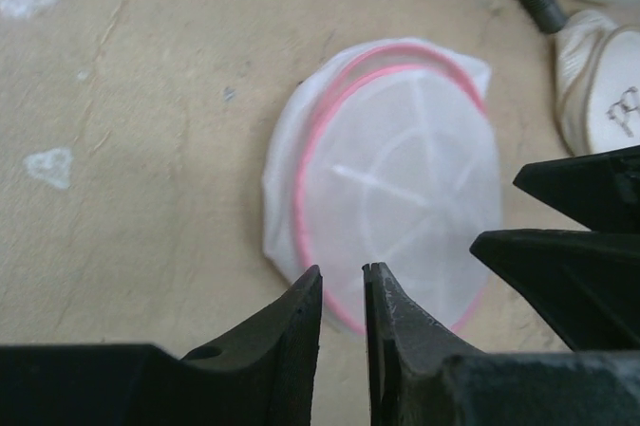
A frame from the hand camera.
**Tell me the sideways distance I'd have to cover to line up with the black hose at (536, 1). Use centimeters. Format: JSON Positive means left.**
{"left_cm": -15.9}

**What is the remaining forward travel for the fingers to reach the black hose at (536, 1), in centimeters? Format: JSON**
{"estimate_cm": 30.1}

